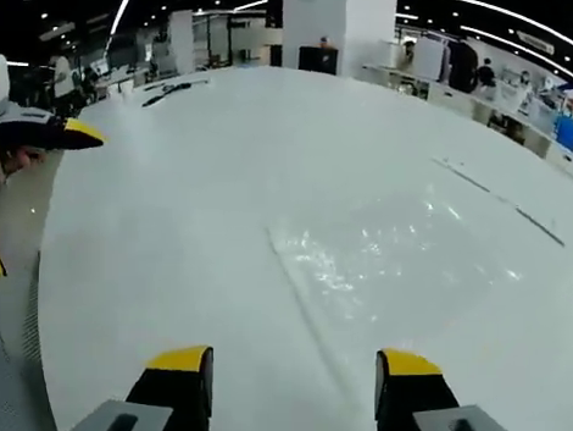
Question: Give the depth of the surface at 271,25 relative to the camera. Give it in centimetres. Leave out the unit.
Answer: 270.8

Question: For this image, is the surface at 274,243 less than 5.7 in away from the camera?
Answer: no

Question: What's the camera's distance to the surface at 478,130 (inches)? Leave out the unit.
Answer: 24.7

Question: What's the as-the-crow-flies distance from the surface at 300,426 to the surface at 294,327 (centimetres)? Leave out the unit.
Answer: 6.8

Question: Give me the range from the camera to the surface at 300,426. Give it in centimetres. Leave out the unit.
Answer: 10.7

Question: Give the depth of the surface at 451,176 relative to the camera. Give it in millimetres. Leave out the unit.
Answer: 341

